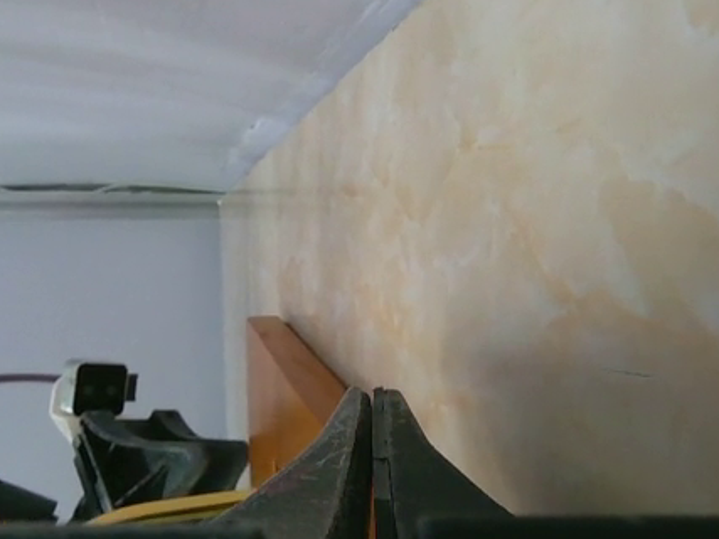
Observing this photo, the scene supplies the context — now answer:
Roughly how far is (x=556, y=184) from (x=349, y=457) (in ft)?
0.19

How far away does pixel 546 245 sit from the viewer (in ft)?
0.38

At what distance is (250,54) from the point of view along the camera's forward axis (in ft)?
0.92

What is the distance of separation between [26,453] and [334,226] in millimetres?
699

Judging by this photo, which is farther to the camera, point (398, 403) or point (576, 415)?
point (398, 403)

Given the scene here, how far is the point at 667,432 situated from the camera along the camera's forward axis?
8.7 cm

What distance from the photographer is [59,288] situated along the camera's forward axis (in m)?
0.80

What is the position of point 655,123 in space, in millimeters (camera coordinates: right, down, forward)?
(41, -20, 90)

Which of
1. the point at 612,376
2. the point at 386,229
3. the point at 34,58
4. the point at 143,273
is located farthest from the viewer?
the point at 143,273

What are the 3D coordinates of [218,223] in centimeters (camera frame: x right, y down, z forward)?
(-17.6, -5.7, 84.4)

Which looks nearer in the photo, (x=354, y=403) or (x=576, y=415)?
(x=576, y=415)

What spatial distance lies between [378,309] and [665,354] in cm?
12.9

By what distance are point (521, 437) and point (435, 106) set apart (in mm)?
83

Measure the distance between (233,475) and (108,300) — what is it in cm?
45.4

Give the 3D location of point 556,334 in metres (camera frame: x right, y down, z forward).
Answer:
(0.035, 0.011, 0.114)

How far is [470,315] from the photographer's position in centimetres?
14.6

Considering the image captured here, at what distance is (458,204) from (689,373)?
77 mm

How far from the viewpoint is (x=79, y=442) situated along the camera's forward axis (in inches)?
18.32

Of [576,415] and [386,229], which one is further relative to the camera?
[386,229]

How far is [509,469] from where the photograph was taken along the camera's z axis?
130 millimetres

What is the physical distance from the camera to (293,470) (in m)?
0.10

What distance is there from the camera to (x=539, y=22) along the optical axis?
0.389 feet

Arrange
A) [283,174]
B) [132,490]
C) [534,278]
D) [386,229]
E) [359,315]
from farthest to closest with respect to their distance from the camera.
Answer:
[132,490], [283,174], [359,315], [386,229], [534,278]
